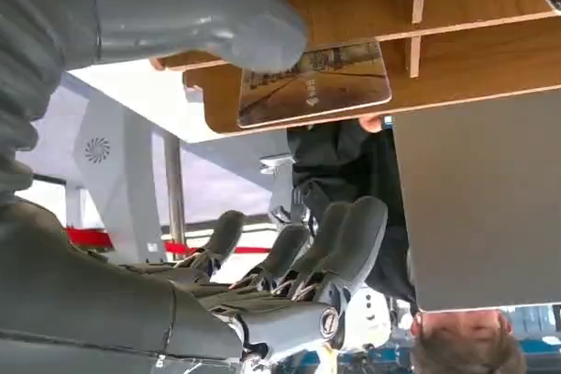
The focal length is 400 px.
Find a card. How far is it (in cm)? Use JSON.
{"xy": [313, 83], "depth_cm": 14.6}
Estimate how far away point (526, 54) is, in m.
0.171
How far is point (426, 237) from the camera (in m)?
0.314
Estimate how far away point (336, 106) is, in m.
0.137
